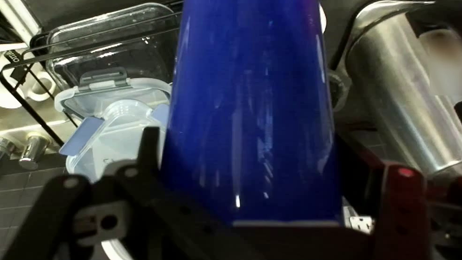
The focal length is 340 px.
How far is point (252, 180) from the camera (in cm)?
11.5
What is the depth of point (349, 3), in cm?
47.5
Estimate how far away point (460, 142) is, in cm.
35.0
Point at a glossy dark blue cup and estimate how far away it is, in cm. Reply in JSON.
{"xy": [249, 161], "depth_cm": 11.7}
